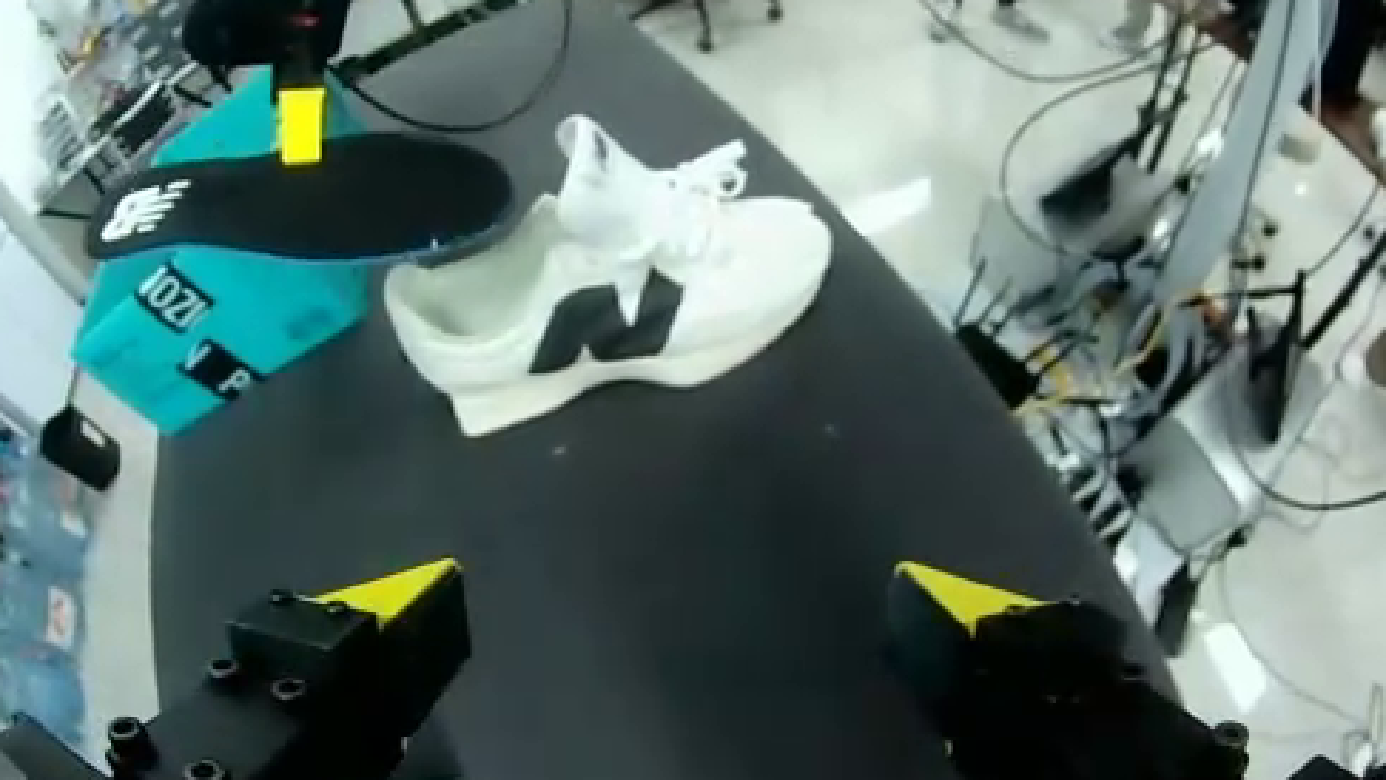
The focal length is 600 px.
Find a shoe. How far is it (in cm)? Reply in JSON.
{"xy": [653, 277], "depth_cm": 35.8}
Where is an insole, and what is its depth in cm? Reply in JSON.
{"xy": [391, 197], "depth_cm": 27.2}
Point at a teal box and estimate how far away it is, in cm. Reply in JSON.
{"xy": [189, 325], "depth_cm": 39.2}
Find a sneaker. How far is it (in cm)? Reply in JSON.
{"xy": [1006, 15], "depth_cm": 210.2}
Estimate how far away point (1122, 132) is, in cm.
158.0
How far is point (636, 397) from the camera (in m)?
0.40
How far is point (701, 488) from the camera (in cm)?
35.3
